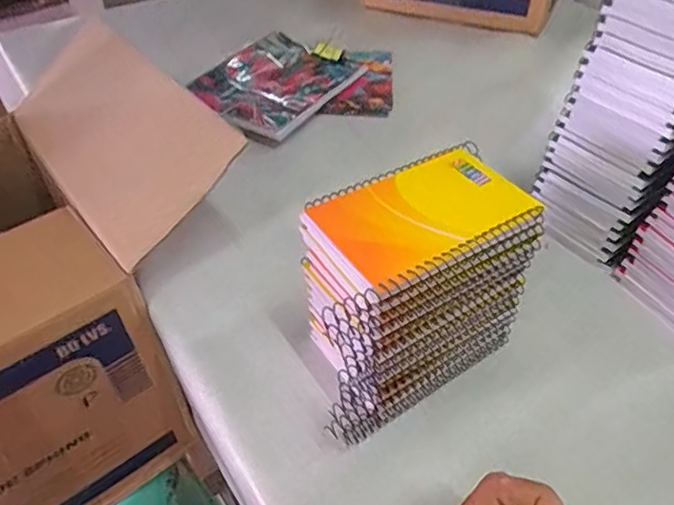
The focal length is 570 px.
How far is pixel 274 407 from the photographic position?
40.9cm

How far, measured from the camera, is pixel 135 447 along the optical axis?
1.859ft

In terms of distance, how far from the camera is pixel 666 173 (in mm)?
428

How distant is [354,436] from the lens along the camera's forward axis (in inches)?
15.09

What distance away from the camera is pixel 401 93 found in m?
0.67

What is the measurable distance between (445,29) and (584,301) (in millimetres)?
467

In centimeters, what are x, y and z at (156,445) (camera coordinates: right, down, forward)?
(-18.7, 20.0, 59.1)

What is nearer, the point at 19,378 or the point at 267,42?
the point at 19,378

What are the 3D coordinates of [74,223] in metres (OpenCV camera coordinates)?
(-0.240, -0.026, 0.521)

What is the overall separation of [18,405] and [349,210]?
0.29m

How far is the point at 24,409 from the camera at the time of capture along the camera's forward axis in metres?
0.44

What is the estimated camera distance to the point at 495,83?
705 mm

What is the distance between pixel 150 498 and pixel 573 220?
51.6 centimetres

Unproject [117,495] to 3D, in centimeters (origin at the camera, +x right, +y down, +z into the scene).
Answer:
(-22.6, 25.0, 58.7)

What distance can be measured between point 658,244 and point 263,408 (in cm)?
33.1

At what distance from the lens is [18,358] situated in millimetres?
410

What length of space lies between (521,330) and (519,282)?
0.07m

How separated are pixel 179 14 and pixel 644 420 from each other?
2.292 ft

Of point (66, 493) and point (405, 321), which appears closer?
point (405, 321)

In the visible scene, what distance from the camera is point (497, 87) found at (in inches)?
27.60

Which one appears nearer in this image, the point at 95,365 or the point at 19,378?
the point at 19,378

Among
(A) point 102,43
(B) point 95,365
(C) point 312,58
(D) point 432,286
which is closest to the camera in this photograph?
(D) point 432,286

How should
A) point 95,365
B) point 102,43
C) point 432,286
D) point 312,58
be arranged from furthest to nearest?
1. point 312,58
2. point 102,43
3. point 95,365
4. point 432,286
